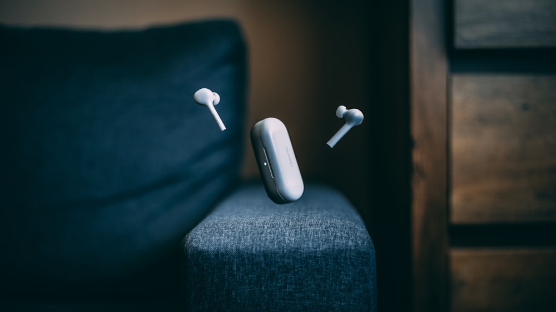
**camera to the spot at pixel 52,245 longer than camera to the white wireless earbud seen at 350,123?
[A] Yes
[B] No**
A

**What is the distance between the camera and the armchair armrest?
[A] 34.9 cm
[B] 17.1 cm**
A

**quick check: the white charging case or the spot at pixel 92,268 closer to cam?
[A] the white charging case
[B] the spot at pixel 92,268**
A

